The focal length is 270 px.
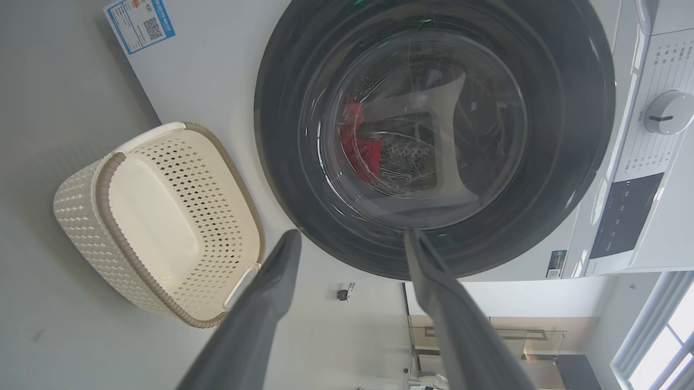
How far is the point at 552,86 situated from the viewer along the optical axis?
0.299 m

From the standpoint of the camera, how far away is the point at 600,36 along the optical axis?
0.822 ft

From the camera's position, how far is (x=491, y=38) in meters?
0.300

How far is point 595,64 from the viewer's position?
0.871 ft
